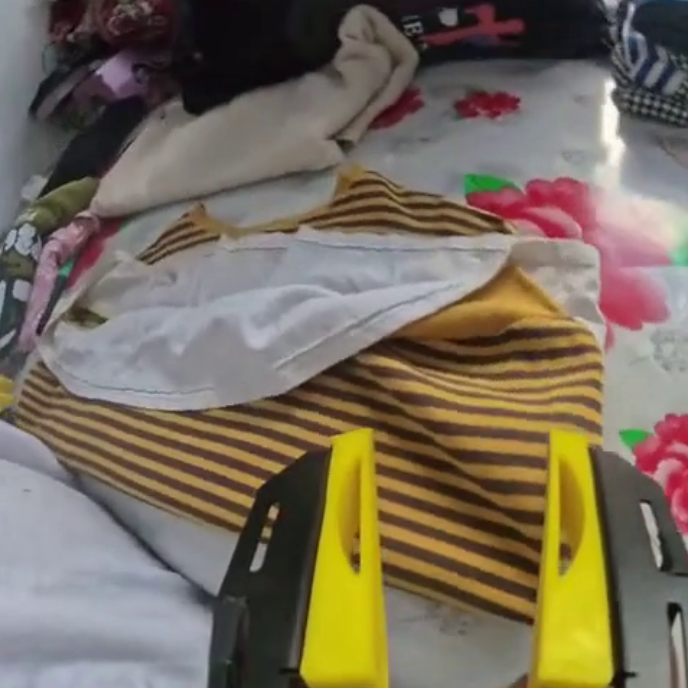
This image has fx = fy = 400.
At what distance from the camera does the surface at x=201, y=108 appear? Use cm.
71.6 cm

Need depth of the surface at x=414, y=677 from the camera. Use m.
0.196 m

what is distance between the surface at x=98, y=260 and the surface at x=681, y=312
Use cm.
82.9 cm

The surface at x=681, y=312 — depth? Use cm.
25.0 cm

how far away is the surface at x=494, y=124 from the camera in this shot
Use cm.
45.6 cm

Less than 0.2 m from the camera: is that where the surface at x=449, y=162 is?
no

